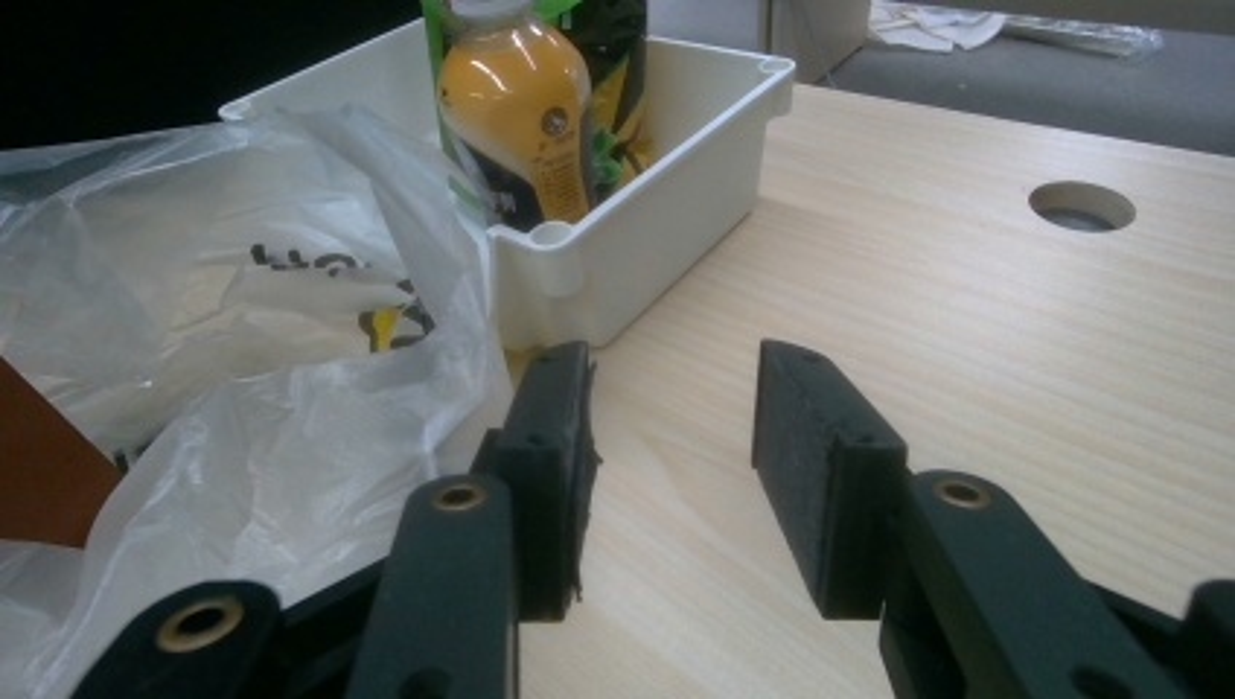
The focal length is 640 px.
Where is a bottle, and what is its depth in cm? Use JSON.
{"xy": [511, 80], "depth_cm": 23.1}
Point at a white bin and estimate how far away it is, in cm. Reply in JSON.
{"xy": [584, 272], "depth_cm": 26.1}
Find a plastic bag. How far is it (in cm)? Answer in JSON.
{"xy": [234, 187], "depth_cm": 27.0}
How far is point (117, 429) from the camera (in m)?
0.29
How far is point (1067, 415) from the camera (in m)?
0.26
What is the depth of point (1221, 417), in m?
0.24
